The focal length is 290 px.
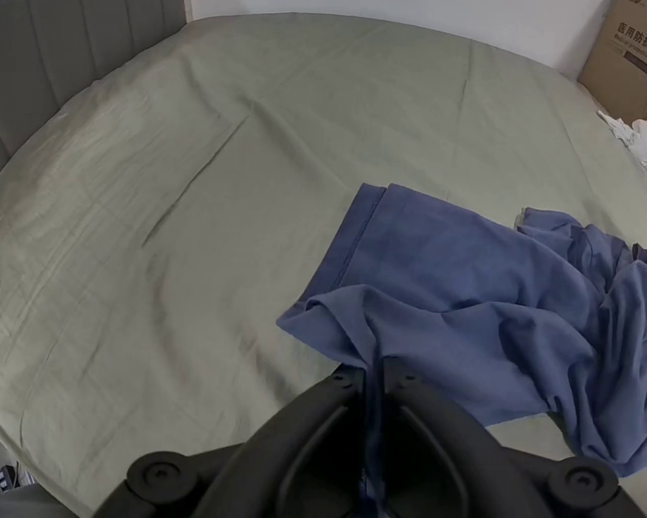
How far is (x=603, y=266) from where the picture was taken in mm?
186

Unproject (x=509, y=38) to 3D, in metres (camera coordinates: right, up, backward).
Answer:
(0.614, 0.768, -0.664)

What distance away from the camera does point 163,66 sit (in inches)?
18.97

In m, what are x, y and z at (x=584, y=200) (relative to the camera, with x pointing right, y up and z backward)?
(0.346, 0.074, -0.276)

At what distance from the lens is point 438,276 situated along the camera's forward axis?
0.633 ft

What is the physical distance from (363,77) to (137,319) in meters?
0.462

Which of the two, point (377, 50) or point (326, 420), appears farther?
point (377, 50)

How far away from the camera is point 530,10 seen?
1.804 feet

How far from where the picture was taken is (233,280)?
22.1 centimetres

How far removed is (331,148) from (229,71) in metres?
0.305

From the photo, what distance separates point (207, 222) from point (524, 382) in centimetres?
28.1

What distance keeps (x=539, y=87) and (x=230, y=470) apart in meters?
0.845

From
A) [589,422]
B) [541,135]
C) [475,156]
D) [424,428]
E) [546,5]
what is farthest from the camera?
[546,5]

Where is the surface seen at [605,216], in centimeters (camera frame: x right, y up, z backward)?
(37.7, 5.2, -26.2)

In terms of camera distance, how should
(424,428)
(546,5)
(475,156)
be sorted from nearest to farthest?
1. (424,428)
2. (475,156)
3. (546,5)

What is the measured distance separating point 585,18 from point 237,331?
1327 millimetres

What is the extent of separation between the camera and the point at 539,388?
0.490 feet

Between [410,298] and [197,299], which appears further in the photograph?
[197,299]

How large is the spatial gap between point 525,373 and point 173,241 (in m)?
0.295

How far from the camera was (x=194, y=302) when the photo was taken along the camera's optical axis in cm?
21.0

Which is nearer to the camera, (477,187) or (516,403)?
(516,403)

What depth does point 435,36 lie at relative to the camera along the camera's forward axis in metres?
0.643

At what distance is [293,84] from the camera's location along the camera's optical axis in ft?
1.308
